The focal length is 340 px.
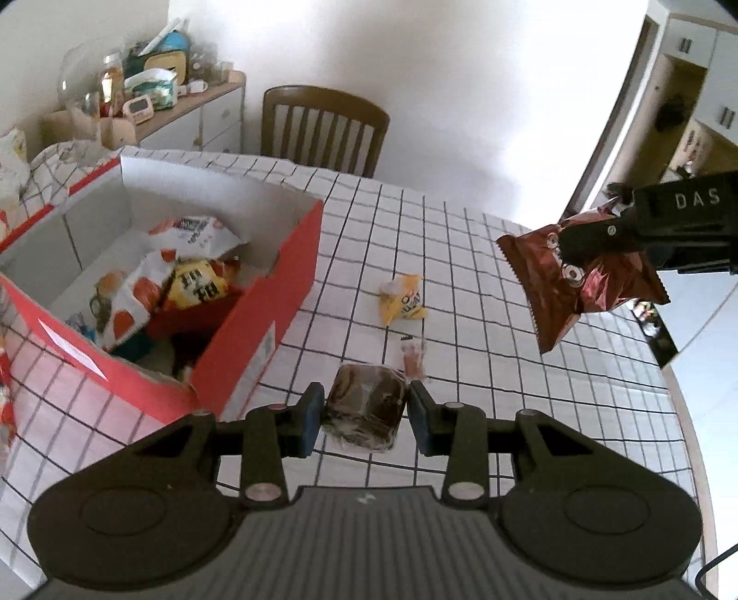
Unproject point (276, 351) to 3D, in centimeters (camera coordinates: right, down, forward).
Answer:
(-8.0, 3.9, 30.0)

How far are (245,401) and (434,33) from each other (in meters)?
1.103

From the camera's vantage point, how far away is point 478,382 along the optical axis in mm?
321

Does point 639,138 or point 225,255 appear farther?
point 639,138

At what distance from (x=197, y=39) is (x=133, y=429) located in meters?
1.244

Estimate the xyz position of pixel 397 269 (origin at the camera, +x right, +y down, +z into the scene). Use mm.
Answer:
(38, -46, 414)

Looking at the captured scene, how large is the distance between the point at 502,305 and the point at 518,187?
0.943 m

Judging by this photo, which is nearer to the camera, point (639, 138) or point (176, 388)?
point (176, 388)

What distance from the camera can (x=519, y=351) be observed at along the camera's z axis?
1.183 ft

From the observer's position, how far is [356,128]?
0.990 metres

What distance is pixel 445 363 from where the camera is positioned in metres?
0.330

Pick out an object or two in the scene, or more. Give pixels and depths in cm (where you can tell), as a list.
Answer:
- red box (259, 332): 24.1 cm
- yellow packet (402, 303): 34.0 cm
- small clear-wrapped stick (413, 358)
- wrapped brown cake (363, 414): 12.1 cm
- wooden chair (323, 129): 103.2 cm
- checked tablecloth (485, 369): 33.5 cm

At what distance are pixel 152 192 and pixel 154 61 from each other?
0.686m

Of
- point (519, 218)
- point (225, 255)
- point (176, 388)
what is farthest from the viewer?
point (519, 218)

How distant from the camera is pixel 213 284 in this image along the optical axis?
250 mm

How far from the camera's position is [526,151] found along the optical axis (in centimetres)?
103.3

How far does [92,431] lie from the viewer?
7.89 inches

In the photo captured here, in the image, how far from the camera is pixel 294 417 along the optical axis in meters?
0.098
